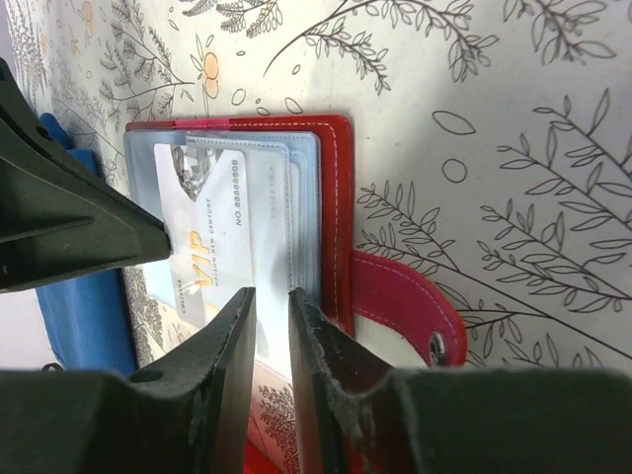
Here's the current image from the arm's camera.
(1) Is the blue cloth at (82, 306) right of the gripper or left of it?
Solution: left
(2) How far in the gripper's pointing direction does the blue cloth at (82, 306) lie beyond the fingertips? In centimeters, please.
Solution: around 8.6 cm
